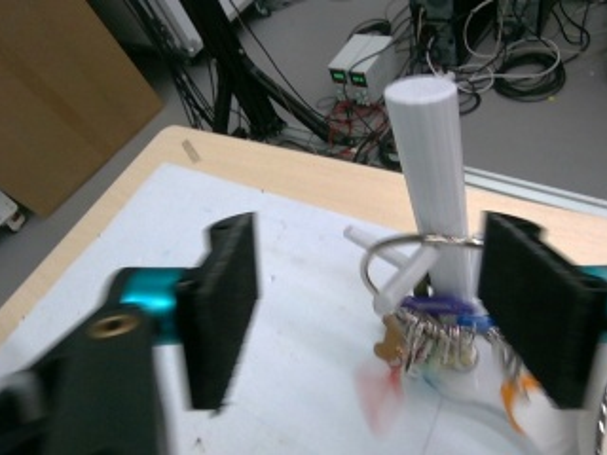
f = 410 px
The depth of the white peg stand @ (431,179) is 0.4ft.
Between the point at (349,50) and the point at (406,120), the one that comes first in depth is the point at (406,120).
The depth of the point at (109,52) is 5.7ft.
